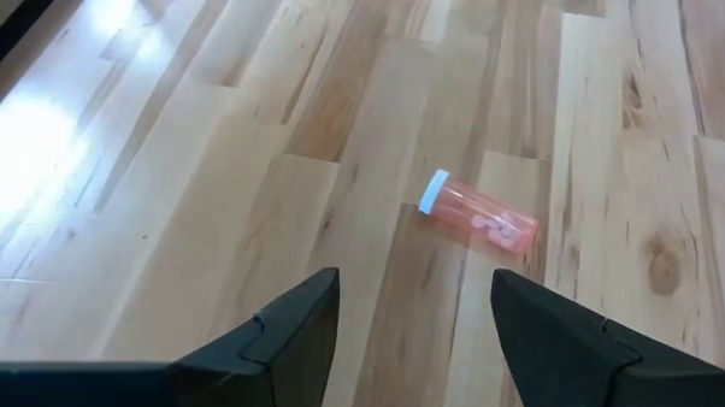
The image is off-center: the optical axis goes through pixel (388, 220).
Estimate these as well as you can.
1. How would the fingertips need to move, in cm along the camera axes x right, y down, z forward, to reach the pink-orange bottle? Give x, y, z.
2.7, -2.9, 11.2
